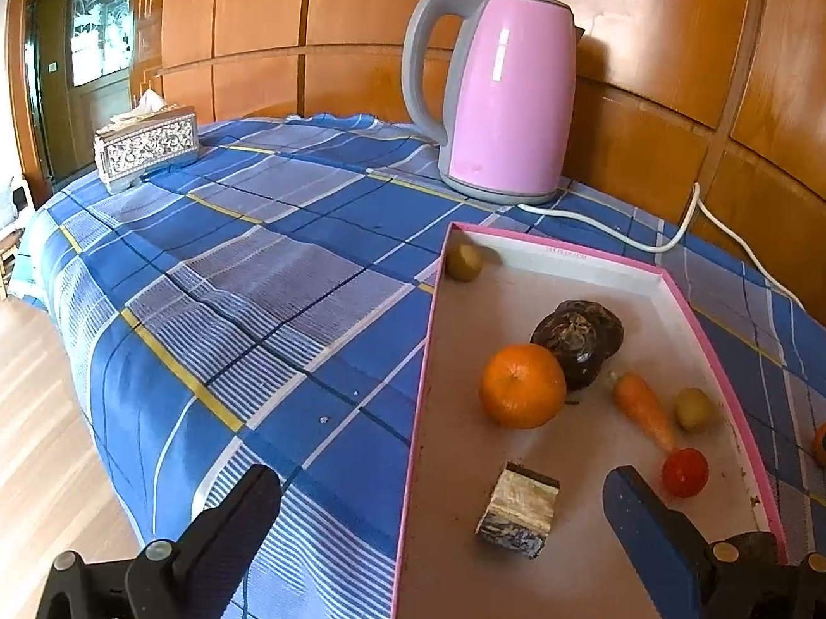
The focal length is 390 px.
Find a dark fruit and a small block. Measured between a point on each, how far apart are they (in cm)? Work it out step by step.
Dark fruit: at (580, 332), depth ≈ 19.9 cm
Small block: at (519, 510), depth ≈ 13.0 cm
Offset in the image plane ≈ 8.3 cm
Depth offset = 19.9 − 13.0 = 6.9 cm
Distance = √(offset in the image plane² + depth offset²) = √(8.3² + 6.9²) = 10.8 cm
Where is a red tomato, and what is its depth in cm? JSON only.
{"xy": [685, 472], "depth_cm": 15.8}
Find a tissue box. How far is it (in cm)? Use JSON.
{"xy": [147, 145], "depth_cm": 39.2}
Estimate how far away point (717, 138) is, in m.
0.369
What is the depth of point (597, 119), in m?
0.448
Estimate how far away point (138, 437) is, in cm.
17.7
